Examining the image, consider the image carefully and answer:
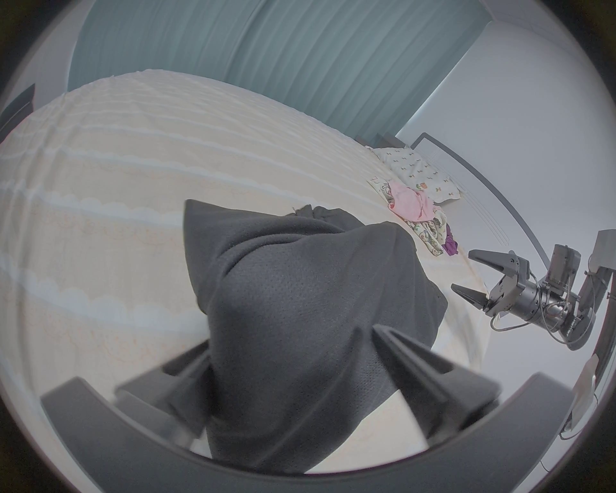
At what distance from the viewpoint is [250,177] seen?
189 millimetres

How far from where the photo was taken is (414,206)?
417 mm

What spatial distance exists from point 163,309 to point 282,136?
0.401 metres

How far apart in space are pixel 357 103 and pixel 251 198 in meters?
1.640

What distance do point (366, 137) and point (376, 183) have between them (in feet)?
4.761

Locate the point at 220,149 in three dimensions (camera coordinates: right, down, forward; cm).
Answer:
(-12.2, -13.7, 19.6)

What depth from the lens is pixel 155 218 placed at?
0.101 meters

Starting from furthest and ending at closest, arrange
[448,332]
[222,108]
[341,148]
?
[341,148], [222,108], [448,332]

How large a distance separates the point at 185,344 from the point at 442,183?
1354 millimetres

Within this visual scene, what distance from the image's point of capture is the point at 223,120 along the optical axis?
0.262m

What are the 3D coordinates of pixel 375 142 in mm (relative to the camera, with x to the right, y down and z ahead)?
(716, -1107, 1505)

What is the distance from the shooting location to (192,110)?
23.6 centimetres

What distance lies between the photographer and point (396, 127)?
138.8cm

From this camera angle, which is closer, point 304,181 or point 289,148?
point 304,181

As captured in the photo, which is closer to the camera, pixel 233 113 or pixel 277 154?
pixel 277 154

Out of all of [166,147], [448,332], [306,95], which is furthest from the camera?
[306,95]

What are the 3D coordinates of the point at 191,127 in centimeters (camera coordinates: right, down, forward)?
(-18.5, -19.0, 19.6)

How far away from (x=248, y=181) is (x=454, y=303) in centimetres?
48.1

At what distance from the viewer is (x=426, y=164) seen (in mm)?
1028

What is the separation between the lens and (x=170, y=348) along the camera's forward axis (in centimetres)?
6.5

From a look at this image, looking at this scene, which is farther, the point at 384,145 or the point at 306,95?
the point at 384,145

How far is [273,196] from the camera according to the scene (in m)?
0.190

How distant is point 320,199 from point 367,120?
5.457 feet
